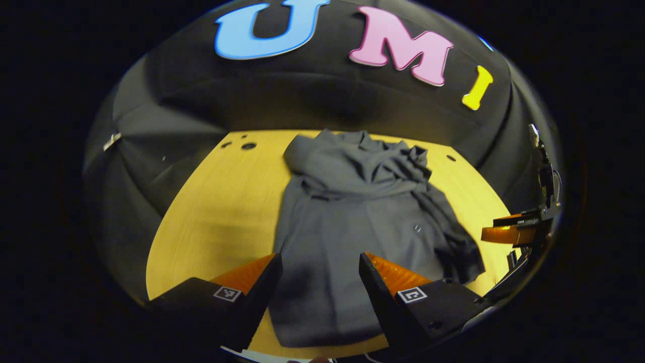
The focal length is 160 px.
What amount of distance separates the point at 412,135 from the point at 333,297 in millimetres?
699

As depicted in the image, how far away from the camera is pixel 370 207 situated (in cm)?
29.2

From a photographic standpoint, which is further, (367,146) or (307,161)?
(367,146)

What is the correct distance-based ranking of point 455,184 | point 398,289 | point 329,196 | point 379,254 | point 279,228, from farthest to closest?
point 455,184, point 329,196, point 279,228, point 379,254, point 398,289

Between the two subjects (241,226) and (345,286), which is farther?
(241,226)

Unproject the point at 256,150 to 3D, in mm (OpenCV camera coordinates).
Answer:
(-205, -120, 460)

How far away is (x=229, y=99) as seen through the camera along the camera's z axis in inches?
16.14

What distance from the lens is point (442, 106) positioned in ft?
1.373

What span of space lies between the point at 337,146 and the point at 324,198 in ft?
0.408

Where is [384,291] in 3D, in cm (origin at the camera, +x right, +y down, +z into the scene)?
(3.7, 7.2, 7.2)

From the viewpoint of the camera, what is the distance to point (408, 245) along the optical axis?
0.729ft

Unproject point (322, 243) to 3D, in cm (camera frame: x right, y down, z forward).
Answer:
(0.0, 10.1, 23.4)

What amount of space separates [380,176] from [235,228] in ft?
0.992

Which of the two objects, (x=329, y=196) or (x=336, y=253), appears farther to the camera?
(x=329, y=196)

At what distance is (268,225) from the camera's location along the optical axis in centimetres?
25.8

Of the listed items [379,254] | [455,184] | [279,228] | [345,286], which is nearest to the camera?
[345,286]

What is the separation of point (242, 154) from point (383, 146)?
446 mm

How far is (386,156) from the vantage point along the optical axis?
35.8 cm

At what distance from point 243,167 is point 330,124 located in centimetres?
35.7

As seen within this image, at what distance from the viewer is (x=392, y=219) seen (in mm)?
266

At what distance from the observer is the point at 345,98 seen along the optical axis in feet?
1.473

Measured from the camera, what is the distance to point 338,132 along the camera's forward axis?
1.964 ft

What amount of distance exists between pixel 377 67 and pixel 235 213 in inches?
22.16
